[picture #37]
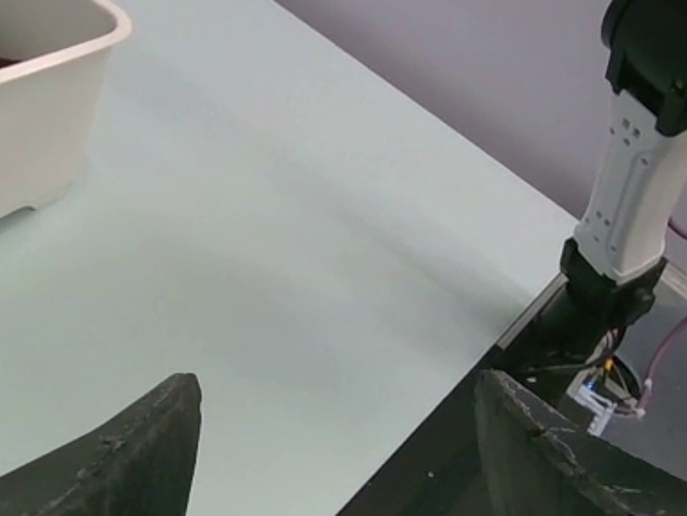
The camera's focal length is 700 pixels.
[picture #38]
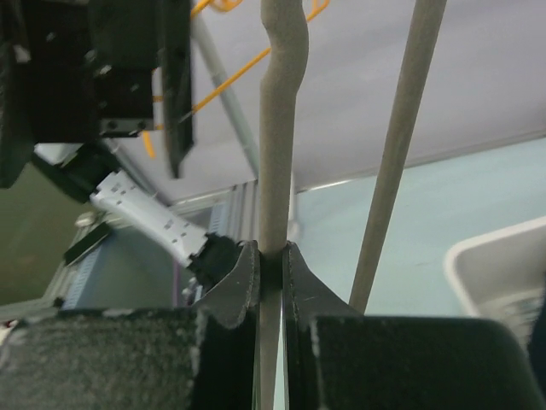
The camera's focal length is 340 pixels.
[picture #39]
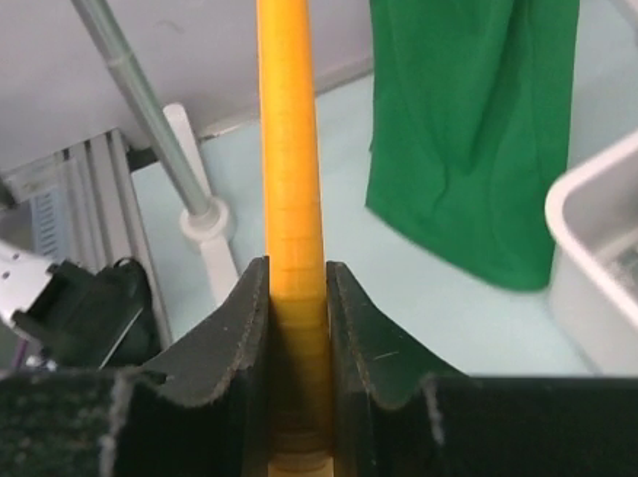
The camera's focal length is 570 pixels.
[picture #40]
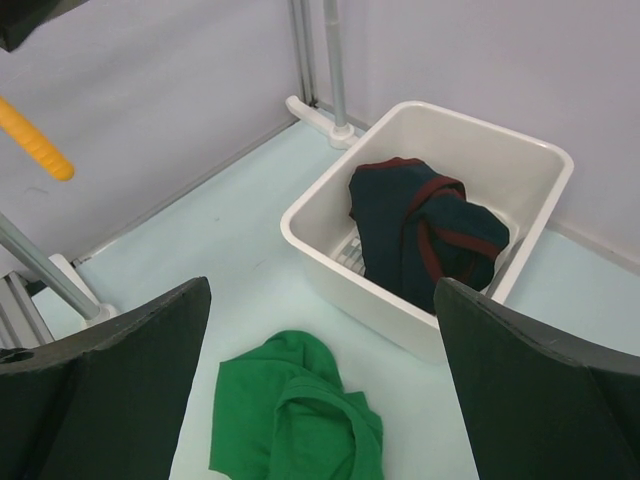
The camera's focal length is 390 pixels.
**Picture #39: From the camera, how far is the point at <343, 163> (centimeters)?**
roughly 65.9 cm

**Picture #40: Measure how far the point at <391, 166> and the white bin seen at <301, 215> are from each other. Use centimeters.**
roughly 16.2 cm

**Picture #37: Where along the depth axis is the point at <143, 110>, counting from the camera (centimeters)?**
roughly 77.4 cm

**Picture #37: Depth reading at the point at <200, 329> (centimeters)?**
roughly 57.8 cm

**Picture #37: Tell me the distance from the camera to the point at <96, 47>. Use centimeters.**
roughly 51.5 cm

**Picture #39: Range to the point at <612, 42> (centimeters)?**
roughly 68.9 cm

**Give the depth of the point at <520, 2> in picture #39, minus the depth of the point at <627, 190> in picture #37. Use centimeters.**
-13.7 cm

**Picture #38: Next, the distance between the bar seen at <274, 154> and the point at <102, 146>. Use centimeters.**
roughly 53.3 cm

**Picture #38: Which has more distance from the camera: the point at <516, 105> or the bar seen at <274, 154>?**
the point at <516, 105>

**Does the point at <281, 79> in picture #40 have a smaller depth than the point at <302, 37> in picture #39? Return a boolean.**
false

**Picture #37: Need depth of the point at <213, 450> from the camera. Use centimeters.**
roughly 50.1 cm

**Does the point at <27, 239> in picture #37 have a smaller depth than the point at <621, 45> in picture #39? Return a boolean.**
true

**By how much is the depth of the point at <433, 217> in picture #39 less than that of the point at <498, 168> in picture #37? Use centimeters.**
37.2 cm

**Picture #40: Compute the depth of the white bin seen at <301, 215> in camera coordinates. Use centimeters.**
roughly 53.1 cm

